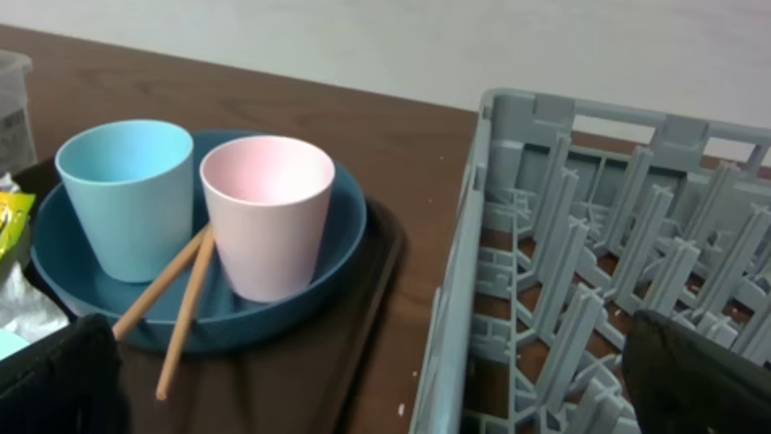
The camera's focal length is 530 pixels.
Suppose the pink cup at x=268, y=175 gets towed away from the light-blue cup at x=125, y=163. Which side of the pink cup at x=268, y=175 is at the back, left or right? Left.
Hit the dark-blue dish at x=236, y=321 from its right side, as seen in the image: would it move toward the picture's middle? No.
If you number the objects in this photo along a horizontal line so that the light-blue cup at x=125, y=163 gets a smaller number than the pink cup at x=268, y=175, do you start counting from the right or left? Left.
